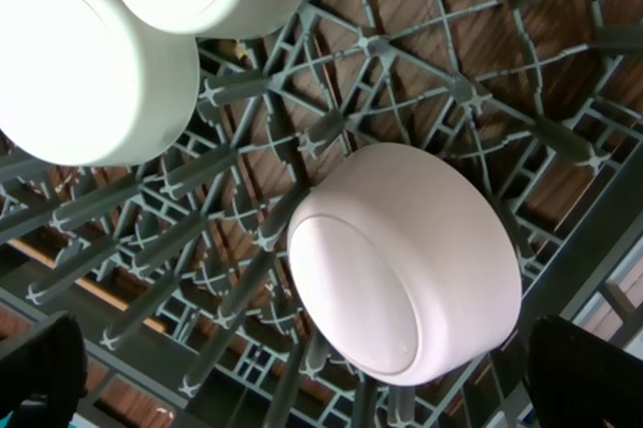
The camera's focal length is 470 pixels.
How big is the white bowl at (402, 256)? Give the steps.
Real span ~ 10.6 cm
Edge pixels: (348, 158), (456, 367)
Apparent span = sqrt((456 - 348)**2 + (367 - 158)**2) = 235 px
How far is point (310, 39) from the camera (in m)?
0.275
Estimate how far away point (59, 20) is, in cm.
21.6
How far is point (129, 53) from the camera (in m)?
0.216
